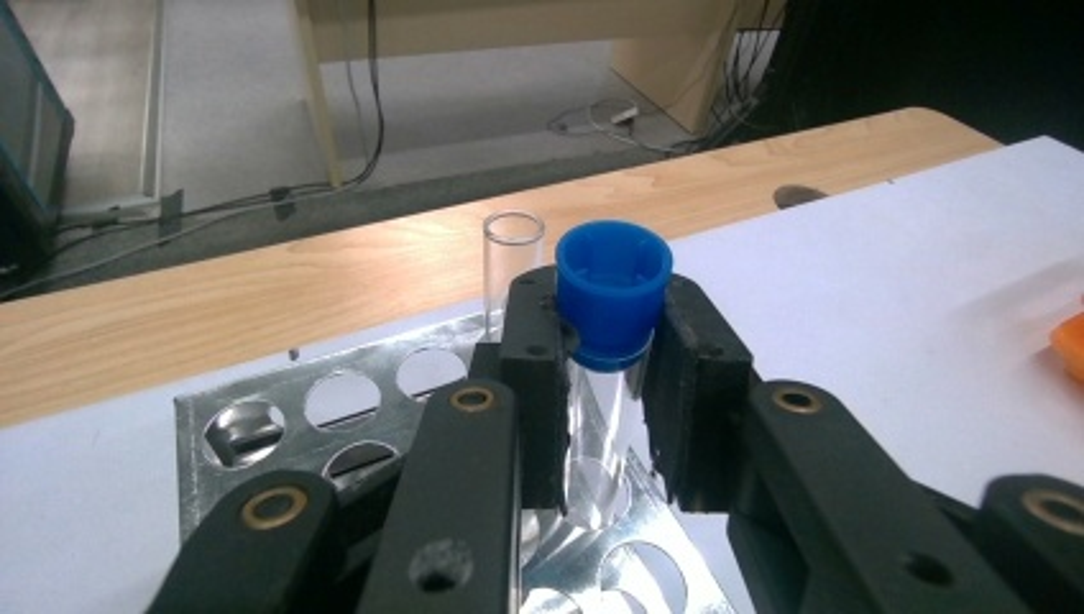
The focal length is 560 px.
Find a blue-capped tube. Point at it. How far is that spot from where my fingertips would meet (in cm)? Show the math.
Where the fingertips would meet: pixel (591, 316), depth ≈ 11.2 cm
Blue-capped tube: pixel (614, 262), depth ≈ 9.9 cm
Ahead = object depth − fingertip depth = 9.9 − 11.2 = -1.3 cm
Right of the fingertips ≈ 0.3 cm
Down from the fingertips ≈ -1.0 cm
Distance = √(ahead² + right² + down²) = √((-1.3)² + 0.3² + (-1.0)²) = 1.7 cm
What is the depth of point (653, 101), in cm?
198.4
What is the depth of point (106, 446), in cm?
20.6
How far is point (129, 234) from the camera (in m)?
1.304
